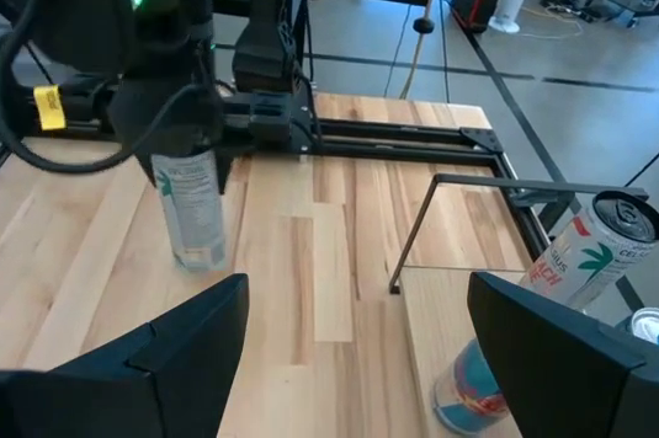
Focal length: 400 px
Input: Would a 10 cm slot accommodate the white can at pixel <185, 175> widthwise?
Output: yes
Input: How far does the camera sit from the soda can at pixel <606, 240>?
Output: 30.1 cm
